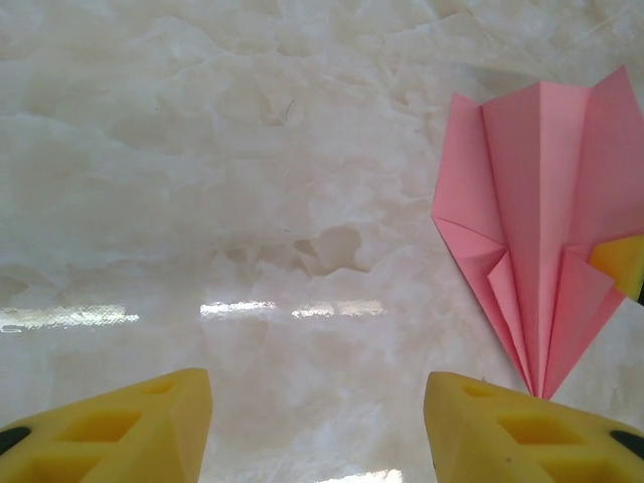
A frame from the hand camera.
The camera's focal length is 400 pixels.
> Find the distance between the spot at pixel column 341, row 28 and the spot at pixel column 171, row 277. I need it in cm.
17.7 cm
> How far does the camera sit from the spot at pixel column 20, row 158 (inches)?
6.8 in
